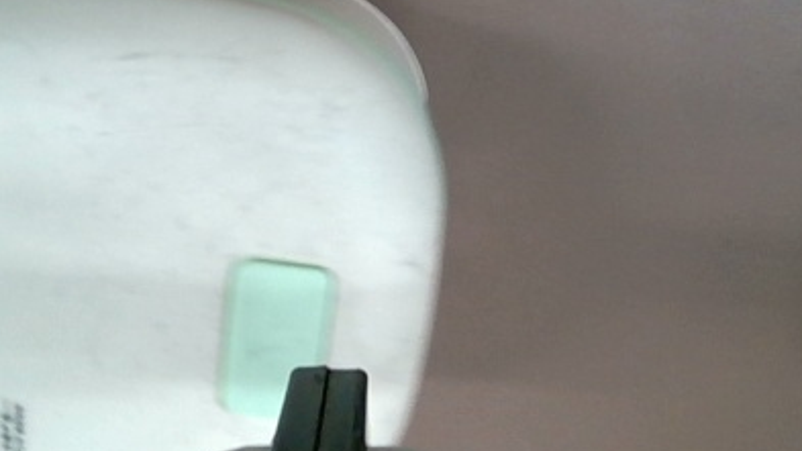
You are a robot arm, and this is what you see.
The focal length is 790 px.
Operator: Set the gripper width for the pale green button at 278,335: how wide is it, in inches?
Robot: About 1.1 in.
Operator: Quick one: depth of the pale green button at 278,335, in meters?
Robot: About 0.197 m.
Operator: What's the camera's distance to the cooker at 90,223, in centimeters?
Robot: About 18.9 cm.
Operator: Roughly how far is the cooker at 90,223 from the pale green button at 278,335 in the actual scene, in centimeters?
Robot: About 5.4 cm.
